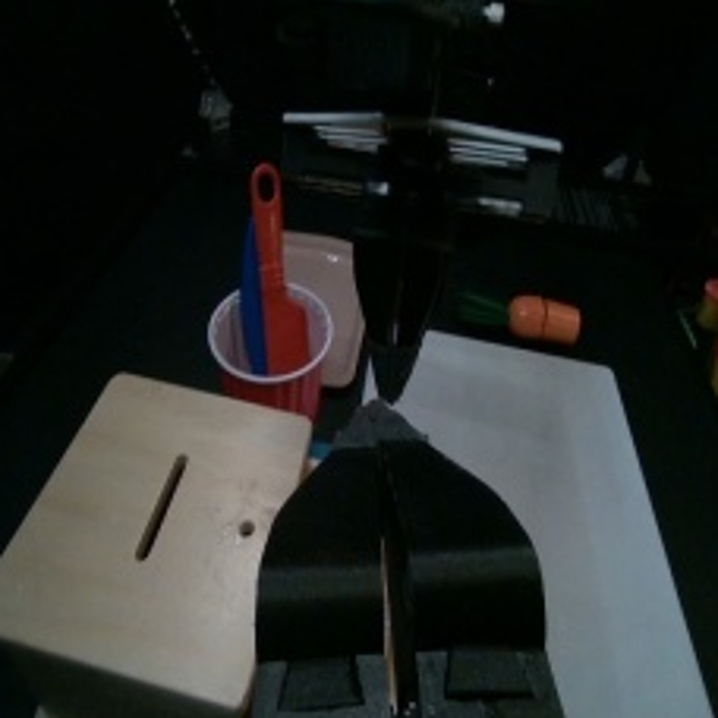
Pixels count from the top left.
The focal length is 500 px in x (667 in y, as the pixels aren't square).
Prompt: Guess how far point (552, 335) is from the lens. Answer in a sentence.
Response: That's 0.535 m.

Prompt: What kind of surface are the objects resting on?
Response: They are resting on a dark, nearly black tabletop.

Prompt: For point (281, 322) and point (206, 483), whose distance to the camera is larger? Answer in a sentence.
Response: Point (281, 322) is farther.

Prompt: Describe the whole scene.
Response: A black gripper reaches over a dimly lit dark surface, with another dark gripper facing it. On the left are a light wooden box with a slot in its top and a cup holding red and blue plastic utensils, with a pinkish tray behind the cup. On the right are a flat white board or sheet and an orange toy carrot with a green top.

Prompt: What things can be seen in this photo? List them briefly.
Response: Wooden box, cup with red and blue utensils, toy carrot, white board or sheet, pinkish tray, black grippers

